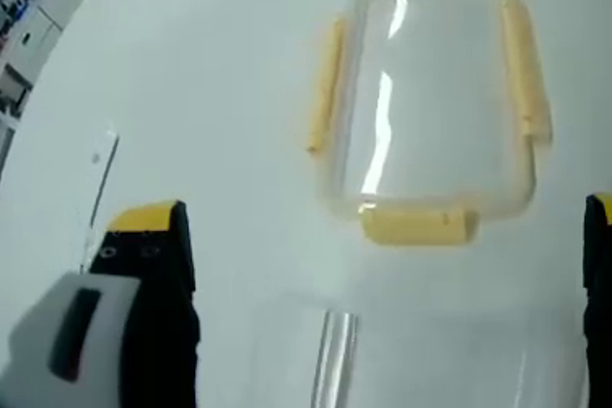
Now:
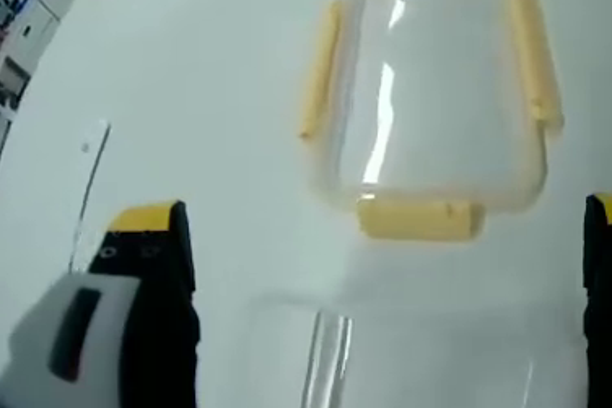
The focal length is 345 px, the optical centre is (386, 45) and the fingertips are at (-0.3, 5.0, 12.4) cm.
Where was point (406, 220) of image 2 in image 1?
[405, 227]
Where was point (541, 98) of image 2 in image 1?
[531, 114]
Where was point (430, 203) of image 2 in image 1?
[427, 211]
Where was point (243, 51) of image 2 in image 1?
[248, 66]
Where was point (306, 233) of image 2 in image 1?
[312, 240]
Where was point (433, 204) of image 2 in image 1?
[431, 212]
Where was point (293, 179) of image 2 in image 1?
[297, 190]
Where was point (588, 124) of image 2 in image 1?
[577, 136]
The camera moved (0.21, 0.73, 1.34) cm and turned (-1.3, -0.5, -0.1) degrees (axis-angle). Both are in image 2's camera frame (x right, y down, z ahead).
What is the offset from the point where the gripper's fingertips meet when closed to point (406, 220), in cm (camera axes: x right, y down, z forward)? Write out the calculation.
Same point in image 1: (405, 227)
Lens distortion: too large to triangulate
Depth: about 17.0 cm
Right of the camera: about 1.1 cm
Down from the camera: about 9.5 cm
Offset = (right, down, depth) - fingertips = (1.1, 9.5, 17.0) - (-0.3, 5.0, 12.4) = (1.4, 4.5, 4.6) cm
Between the fingers? no
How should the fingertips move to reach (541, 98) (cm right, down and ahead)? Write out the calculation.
Same point in image 1: (531, 114)
Lens distortion: too large to triangulate
Depth: about 18.4 cm
Right of the camera: about 9.0 cm
Down from the camera: about 3.1 cm
Offset = (right, down, depth) - fingertips = (9.0, 3.1, 18.4) - (-0.3, 5.0, 12.4) = (9.3, -1.9, 6.0) cm
Between the fingers? no
